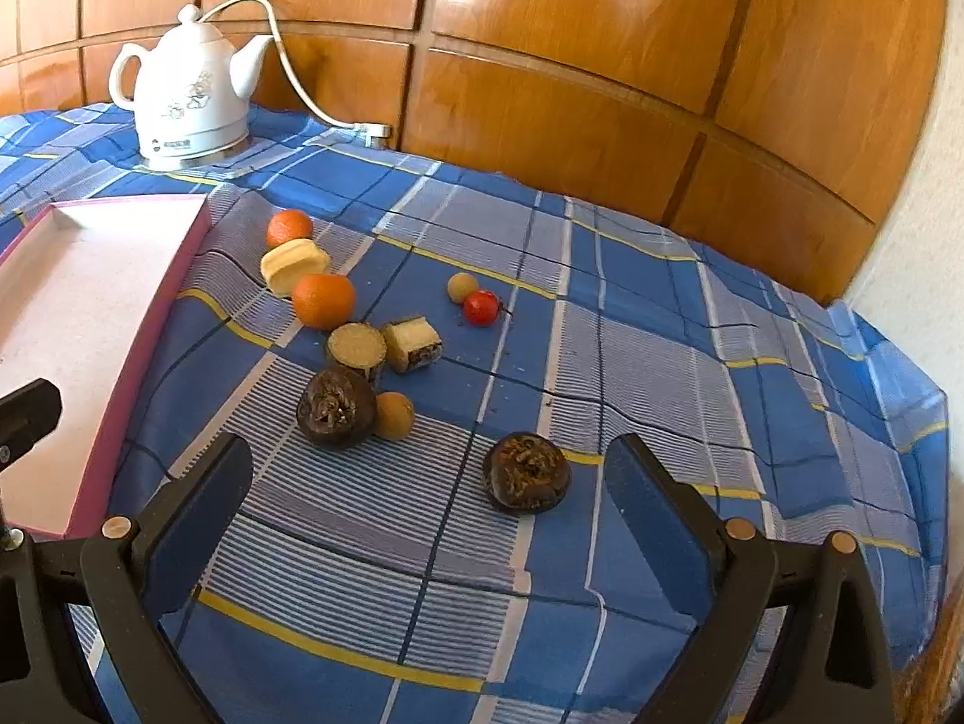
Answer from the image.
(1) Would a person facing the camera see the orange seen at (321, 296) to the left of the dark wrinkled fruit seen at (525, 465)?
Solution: no
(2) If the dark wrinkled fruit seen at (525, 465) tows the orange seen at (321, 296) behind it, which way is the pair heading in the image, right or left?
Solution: right
